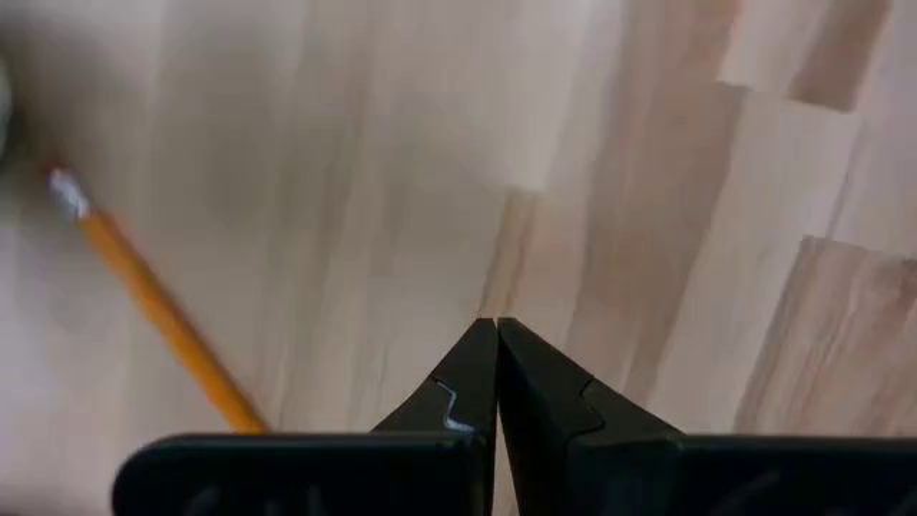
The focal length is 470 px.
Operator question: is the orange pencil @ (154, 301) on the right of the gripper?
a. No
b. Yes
a

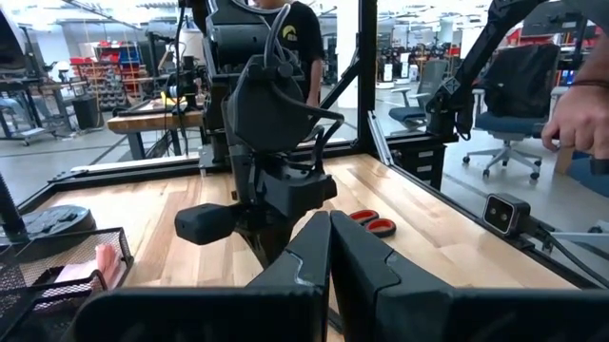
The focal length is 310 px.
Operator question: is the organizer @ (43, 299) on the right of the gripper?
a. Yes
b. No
b

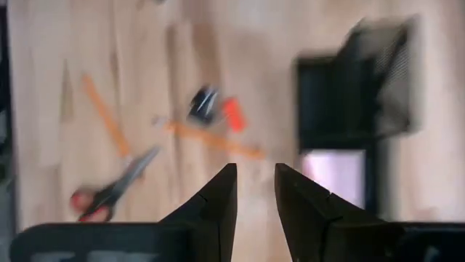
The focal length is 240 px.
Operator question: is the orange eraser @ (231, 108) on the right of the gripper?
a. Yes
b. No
b

